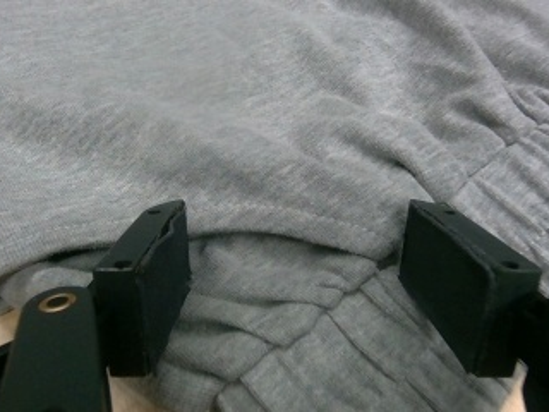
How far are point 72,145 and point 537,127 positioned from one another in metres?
0.174

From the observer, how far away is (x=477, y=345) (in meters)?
0.072

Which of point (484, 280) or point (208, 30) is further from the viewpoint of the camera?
point (208, 30)

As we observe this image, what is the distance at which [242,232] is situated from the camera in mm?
104

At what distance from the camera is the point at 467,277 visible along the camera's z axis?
0.075 metres

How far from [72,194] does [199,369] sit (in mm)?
65

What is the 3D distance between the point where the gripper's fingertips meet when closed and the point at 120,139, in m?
0.065

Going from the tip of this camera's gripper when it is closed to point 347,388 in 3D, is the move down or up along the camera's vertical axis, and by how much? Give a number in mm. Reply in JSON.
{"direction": "down", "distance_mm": 34}

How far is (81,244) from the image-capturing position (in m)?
0.097

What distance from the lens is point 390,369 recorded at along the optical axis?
0.088 m

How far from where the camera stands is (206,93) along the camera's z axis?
0.478ft

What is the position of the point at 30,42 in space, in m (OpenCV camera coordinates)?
(-0.108, -0.072, 0.159)

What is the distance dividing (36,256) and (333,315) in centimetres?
7.8

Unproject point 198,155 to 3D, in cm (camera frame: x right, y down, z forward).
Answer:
(-2.4, -1.6, 11.6)

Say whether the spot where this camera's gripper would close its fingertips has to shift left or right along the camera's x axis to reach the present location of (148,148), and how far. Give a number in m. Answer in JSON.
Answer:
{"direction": "left", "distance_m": 0.046}

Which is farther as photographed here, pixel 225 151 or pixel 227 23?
pixel 227 23

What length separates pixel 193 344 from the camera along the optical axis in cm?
9.0

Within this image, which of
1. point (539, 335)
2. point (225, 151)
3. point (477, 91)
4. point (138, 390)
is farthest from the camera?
point (477, 91)

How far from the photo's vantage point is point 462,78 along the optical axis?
0.528 ft

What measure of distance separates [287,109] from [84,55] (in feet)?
0.303

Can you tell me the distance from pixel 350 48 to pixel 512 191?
90 mm

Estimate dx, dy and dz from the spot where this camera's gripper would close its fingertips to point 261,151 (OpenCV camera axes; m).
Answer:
(-0.009, -0.024, 0.002)

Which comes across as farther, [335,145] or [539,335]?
[335,145]

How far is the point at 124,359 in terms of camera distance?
0.222ft

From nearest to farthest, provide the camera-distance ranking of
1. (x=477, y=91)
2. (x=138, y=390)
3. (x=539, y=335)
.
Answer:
(x=539, y=335) < (x=138, y=390) < (x=477, y=91)

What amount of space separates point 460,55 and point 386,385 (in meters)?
0.146

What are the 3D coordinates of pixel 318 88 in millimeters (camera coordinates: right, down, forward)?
(18, -48, 154)
